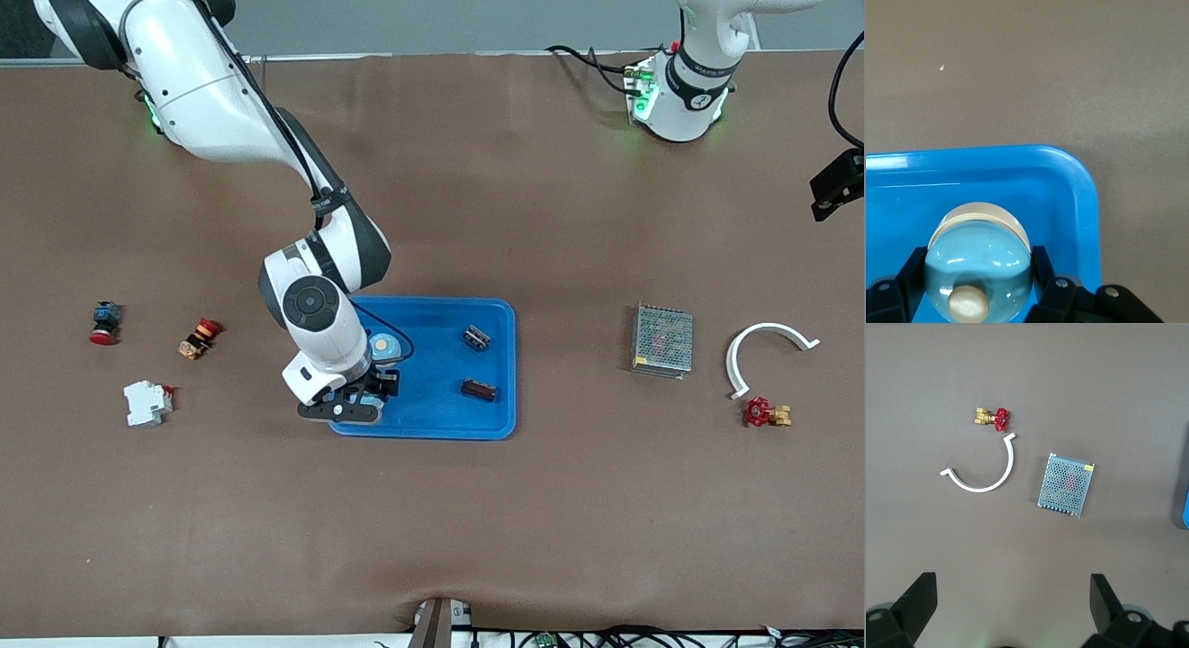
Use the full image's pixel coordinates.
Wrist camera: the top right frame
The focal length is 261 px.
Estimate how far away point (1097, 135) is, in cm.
18.6
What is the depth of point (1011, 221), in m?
0.145
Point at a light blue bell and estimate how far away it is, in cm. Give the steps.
Pixel: (978, 259)
Endpoints: (924, 262), (1031, 262)
Size in the image = 1031 - 924 = 107 px
Physical size ~ 5.4 cm
Distance = focal length * physical size / size in the image = 261 * 5.4 / 107 = 13.2 cm
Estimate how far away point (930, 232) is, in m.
0.197
